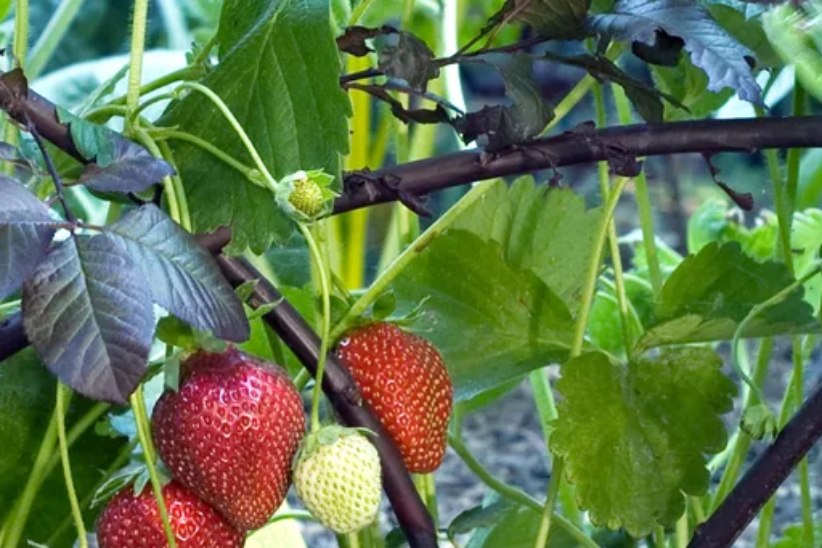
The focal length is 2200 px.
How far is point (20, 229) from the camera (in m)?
0.464
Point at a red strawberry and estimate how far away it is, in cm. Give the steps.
Position in the image: (231, 433)
Endpoints: (209, 352), (256, 527)
Span in the image = √((256 - 209)² + (527 - 352)²) = 181 px
Physical span ≈ 4.2 cm
Distance = focal length · physical span / span in the image = 2200 · 4.2 / 181 = 51.0 cm
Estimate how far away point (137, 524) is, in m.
0.532
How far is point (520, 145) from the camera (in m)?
0.516
